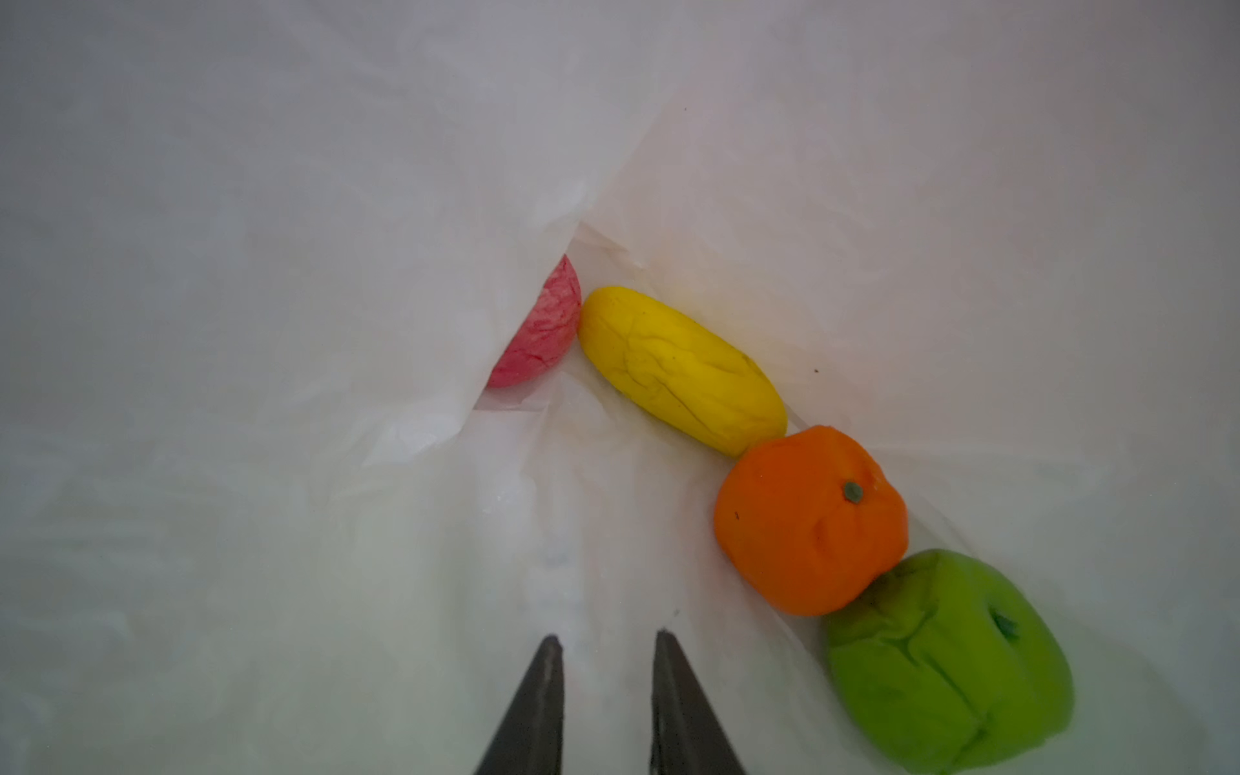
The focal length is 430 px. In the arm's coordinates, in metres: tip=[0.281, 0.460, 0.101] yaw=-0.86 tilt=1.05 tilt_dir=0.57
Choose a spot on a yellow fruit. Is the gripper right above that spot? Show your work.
Yellow fruit: pixel (665, 361)
Spot straight below the gripper: (548, 679)
Offset right in the picture ≈ 0.047 m
Offset up in the picture ≈ 0.130 m
Picture right, in the arm's axes = (cos(yaw), sin(yaw)) = (cos(-0.86), sin(-0.86)) = (0.652, -0.758)
Picture up, in the arm's axes = (-sin(yaw), cos(yaw)) = (0.758, 0.652)
Move = offset right × picture right + offset up × picture up = 0.047 × (0.652, -0.758) + 0.130 × (0.758, 0.652) = (0.129, 0.049) m
New position = tip + move = (0.281, 0.460) + (0.129, 0.049) = (0.410, 0.509) m
Distance to move = √(0.129² + 0.049²) = 0.138 m
Lined up (within 0.02 m)? 0.138 ≥ 0.02, so no
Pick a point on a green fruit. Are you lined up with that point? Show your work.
Green fruit: pixel (949, 671)
Spot straight below the gripper: (548, 679)
Offset right in the picture ≈ 0.134 m
Offset up in the picture ≈ 0.001 m
Picture right, in the arm's axes = (cos(yaw), sin(yaw)) = (cos(-0.86), sin(-0.86)) = (0.652, -0.758)
Picture up, in the arm's axes = (-sin(yaw), cos(yaw)) = (0.758, 0.652)
Move = offset right × picture right + offset up × picture up = 0.134 × (0.652, -0.758) + 0.001 × (0.758, 0.652) = (0.088, -0.101) m
New position = tip + move = (0.281, 0.460) + (0.088, -0.101) = (0.369, 0.359) m
Distance to move = √(0.088² + (-0.101)²) = 0.134 m
Lined up (within 0.02 m)? 0.134 ≥ 0.02, so no
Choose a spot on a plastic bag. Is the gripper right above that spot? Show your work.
Plastic bag: pixel (213, 434)
Spot straight below the gripper: (548, 679)
Offset right in the picture ≈ -0.147 m
Offset up in the picture ≈ 0.083 m
Picture right, in the arm's axes = (cos(yaw), sin(yaw)) = (cos(-0.86), sin(-0.86)) = (0.652, -0.758)
Picture up, in the arm's axes = (-sin(yaw), cos(yaw)) = (0.758, 0.652)
Move = offset right × picture right + offset up × picture up = -0.147 × (0.652, -0.758) + 0.083 × (0.758, 0.652) = (-0.033, 0.166) m
New position = tip + move = (0.281, 0.460) + (-0.033, 0.166) = (0.248, 0.626) m
Distance to move = √((-0.033)² + 0.166²) = 0.169 m
Lined up (within 0.02 m)? 0.169 ≥ 0.02, so no
